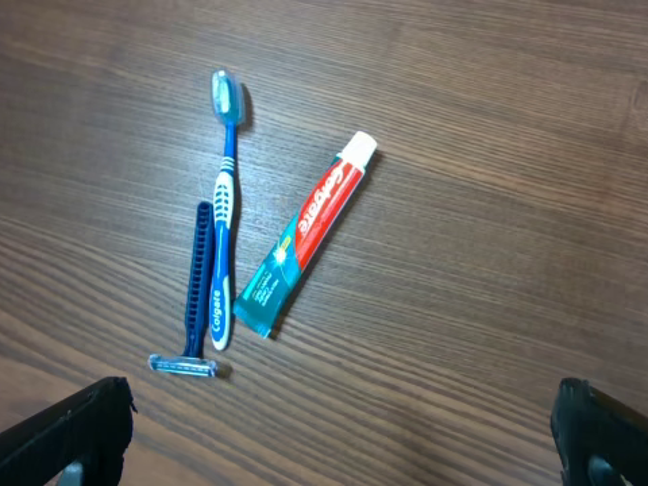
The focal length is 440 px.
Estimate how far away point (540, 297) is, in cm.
27.3
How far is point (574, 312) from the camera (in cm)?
26.9
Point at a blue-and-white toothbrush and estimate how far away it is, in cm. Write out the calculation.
Location: (228, 103)
Opposite edges: (226, 346), (228, 73)
Apparent span = √((228 − 226)² + (346 − 73)²) = 273 px
True span ≈ 18.4 cm
Depth = focal length × true span ÷ apparent span = 440 × 18.4 ÷ 273 = 29.7 cm
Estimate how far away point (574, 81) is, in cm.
29.2
